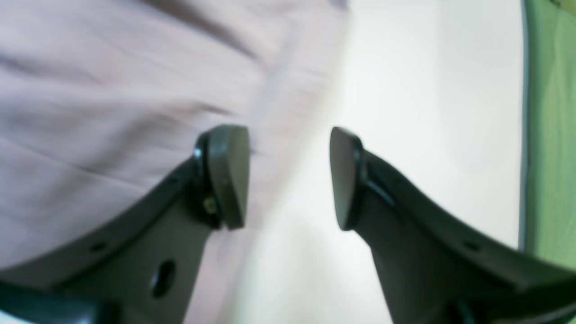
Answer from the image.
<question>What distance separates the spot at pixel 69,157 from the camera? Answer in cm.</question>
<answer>around 16.9 cm</answer>
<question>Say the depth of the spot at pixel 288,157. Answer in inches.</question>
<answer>around 7.6 in</answer>
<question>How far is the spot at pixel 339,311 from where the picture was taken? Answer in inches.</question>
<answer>around 7.2 in</answer>
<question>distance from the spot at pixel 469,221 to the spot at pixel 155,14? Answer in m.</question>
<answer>around 0.307 m</answer>
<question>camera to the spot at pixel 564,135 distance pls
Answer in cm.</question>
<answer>around 24.2 cm</answer>
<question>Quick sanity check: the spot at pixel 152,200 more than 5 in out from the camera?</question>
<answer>no</answer>
